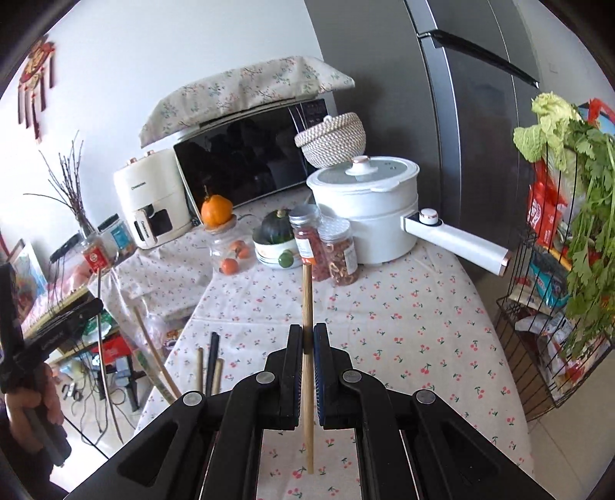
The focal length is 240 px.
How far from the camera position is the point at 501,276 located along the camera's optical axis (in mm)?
266

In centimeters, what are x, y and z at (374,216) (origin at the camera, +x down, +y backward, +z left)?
(-9.5, -39.9, -11.4)

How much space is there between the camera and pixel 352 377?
0.251ft

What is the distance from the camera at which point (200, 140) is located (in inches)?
19.87

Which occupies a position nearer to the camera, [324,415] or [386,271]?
[324,415]

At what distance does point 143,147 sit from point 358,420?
2.096 feet

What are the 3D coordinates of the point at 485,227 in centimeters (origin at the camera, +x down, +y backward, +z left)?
(-13.6, -59.1, -55.8)

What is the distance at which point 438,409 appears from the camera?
57mm

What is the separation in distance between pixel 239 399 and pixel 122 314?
925 millimetres

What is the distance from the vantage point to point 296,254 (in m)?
0.502

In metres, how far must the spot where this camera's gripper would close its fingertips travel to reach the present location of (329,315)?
0.278

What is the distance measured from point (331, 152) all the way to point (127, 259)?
2.355ft

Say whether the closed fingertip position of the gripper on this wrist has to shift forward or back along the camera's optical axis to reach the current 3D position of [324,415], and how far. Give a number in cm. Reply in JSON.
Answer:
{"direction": "back", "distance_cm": 6.5}

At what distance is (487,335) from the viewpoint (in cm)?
27.5

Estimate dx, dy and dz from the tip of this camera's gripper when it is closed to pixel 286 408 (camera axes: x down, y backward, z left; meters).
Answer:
(0.007, 0.063, 0.008)

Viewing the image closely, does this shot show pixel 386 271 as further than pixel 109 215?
No

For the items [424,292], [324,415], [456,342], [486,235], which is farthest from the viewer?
[486,235]

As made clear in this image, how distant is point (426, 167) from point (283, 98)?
433 mm

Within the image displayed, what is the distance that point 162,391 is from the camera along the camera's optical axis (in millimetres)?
190

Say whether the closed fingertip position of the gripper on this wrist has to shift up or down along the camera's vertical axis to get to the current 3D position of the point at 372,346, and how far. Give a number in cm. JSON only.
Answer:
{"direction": "down", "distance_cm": 7.7}

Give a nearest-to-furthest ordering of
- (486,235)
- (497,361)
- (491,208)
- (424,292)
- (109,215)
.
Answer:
(497,361) < (424,292) < (491,208) < (486,235) < (109,215)

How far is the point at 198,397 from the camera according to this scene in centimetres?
6.3

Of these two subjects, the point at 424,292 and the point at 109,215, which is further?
the point at 109,215

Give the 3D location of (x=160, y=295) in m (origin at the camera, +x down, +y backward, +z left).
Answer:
(0.082, -0.687, 0.505)

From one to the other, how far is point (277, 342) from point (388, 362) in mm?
181

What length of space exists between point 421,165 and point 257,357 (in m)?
0.631

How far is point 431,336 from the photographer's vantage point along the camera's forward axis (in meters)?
0.315
